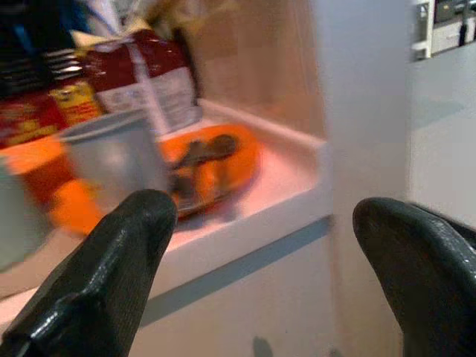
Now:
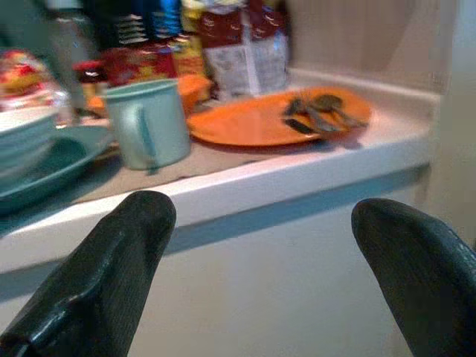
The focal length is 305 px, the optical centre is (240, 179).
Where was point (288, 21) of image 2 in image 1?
[186, 51]
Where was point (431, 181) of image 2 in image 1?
[339, 231]
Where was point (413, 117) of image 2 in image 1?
[304, 163]
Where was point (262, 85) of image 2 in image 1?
[171, 124]
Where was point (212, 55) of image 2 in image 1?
[105, 98]
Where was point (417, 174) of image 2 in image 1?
[322, 225]
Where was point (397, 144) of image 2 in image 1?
[285, 203]
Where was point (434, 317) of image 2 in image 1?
on the gripper
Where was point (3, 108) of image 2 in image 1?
out of view
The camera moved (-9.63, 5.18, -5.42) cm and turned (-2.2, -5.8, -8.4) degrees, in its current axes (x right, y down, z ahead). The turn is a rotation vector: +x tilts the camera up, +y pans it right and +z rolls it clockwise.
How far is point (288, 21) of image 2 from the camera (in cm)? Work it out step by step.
Match in image 1: (186, 51)
Lens distortion: small
With the camera's turn undone = (186, 51) rotated by (2.2, 5.8, 8.4) degrees = (237, 34)
Shift in x = 237 − 288 = -51 px
Pixels from centre = 237 − 240 = -3 px
Depth = (focal length × move right − pixels from centre × move ahead) / shift = (305 × (-9.63) − (-3) × (-5.42)) / (-51) = (-2937.15 − 16.26) / (-51) = -2953.41 / (-51) = 57.9 cm
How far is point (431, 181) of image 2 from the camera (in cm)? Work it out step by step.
Match in image 1: (339, 231)
Lens distortion: small
With the camera's turn undone = (339, 231) rotated by (2.2, 5.8, 8.4) degrees = (365, 237)
Shift in x = 365 − 431 = -66 px
Pixels from centre = 365 − 240 = 125 px
Depth = (focal length × move right − pixels from centre × move ahead) / shift = (305 × (-9.63) − 125 × (-5.42)) / (-66) = (-2937.15 − (-677.5)) / (-66) = -2259.65 / (-66) = 34.2 cm
